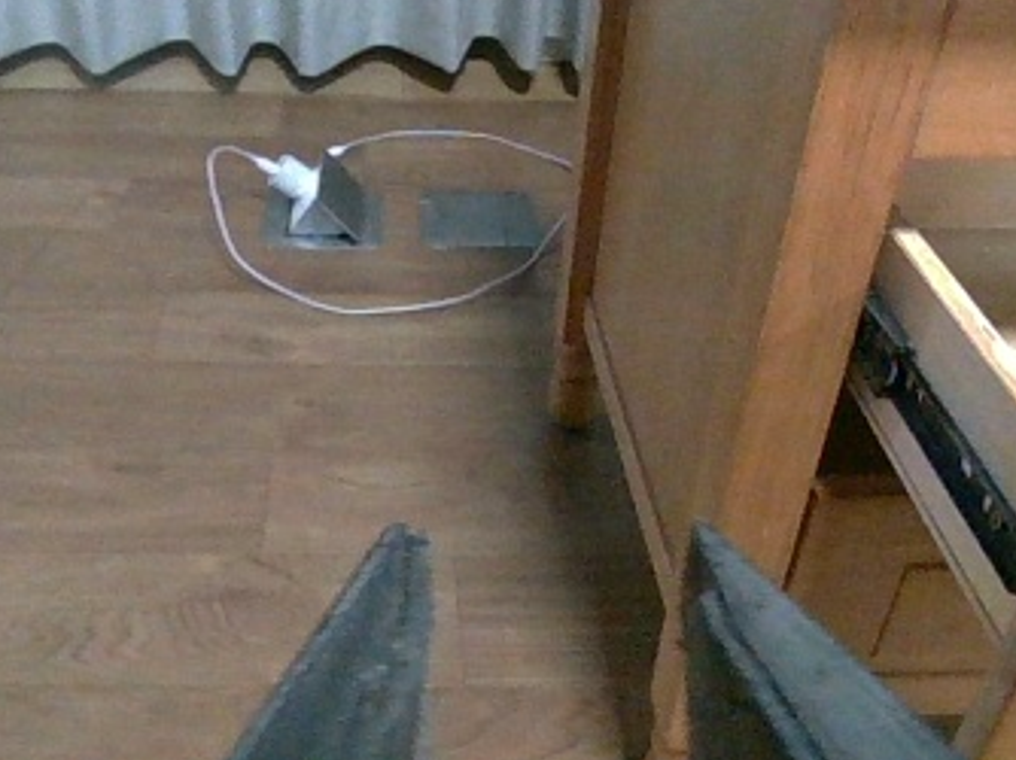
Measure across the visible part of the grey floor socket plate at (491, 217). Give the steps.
True span ≈ 12.9 cm
Edges: (418, 220), (542, 220)
Span in pixels = 542 - 418 = 124 px
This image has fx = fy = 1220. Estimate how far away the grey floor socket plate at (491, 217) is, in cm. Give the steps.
Depth = focal length * true span / span in pixels = 1220 * 12.9 / 124 = 126.9 cm
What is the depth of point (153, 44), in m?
1.496
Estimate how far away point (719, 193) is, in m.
0.527
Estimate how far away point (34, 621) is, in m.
0.791
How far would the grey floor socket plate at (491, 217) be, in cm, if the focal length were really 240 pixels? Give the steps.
Depth = focal length * true span / span in pixels = 240 * 12.9 / 124 = 25.0 cm
